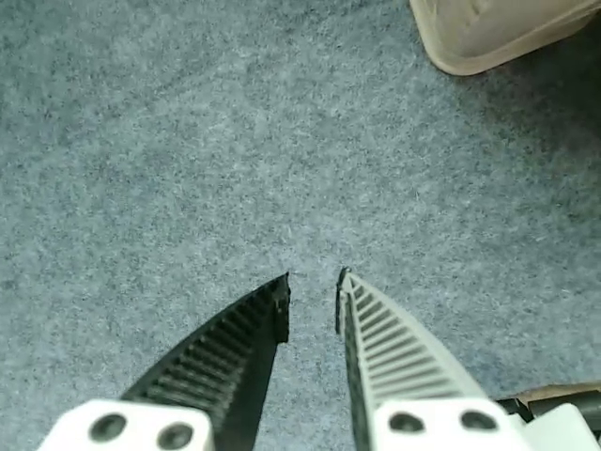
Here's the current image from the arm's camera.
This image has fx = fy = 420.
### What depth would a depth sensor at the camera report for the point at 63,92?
241 mm

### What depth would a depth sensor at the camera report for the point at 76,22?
229 mm

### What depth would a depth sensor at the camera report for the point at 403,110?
204 mm

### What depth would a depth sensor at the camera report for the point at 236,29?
211 mm

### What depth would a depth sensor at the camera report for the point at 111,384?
288 mm

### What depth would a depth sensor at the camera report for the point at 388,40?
197 mm

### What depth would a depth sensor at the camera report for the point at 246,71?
215 mm

